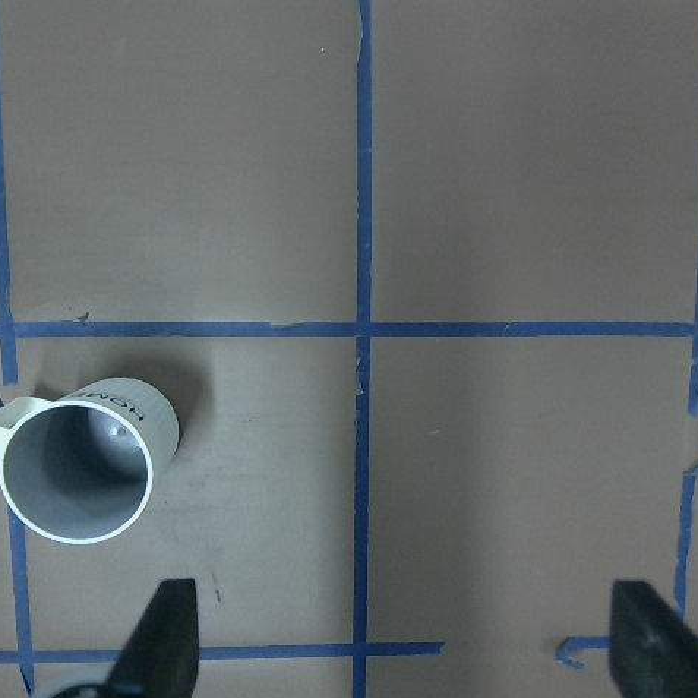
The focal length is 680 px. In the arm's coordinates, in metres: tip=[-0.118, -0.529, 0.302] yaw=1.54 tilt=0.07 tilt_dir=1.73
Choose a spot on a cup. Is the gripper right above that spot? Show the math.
Cup: at (81, 457)
Going straight down, the gripper lands at: (338, 391)
Offset right in the picture: about -0.177 m
Offset up in the picture: about -0.038 m
Picture right, in the arm's axes = (cos(yaw), sin(yaw)) = (cos(1.54), sin(1.54)) = (0.031, 1.000)
Picture up, in the arm's axes = (-sin(yaw), cos(yaw)) = (-1.000, 0.031)
Move = offset right * picture right + offset up * picture up = -0.177 * (0.031, 1.000) + (-0.038) * (-1.000, 0.031) = (0.033, -0.178) m
New position = tip + move = (-0.118, -0.529) + (0.033, -0.178) = (-0.085, -0.707) m
Distance to move = sqrt(0.033^2 + (-0.178)^2) = 0.181 m
Lined up (within 0.02 m)? 0.181 >= 0.02, so no
